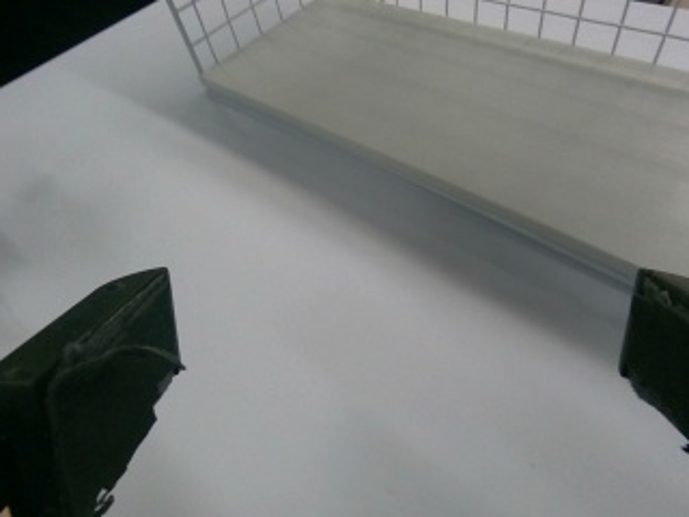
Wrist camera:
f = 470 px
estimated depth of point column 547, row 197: 23.4 cm.
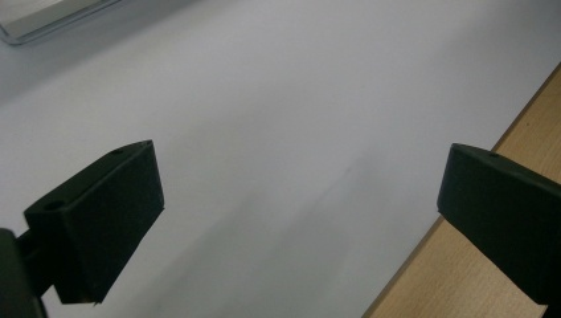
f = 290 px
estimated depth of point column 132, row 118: 15.9 cm.
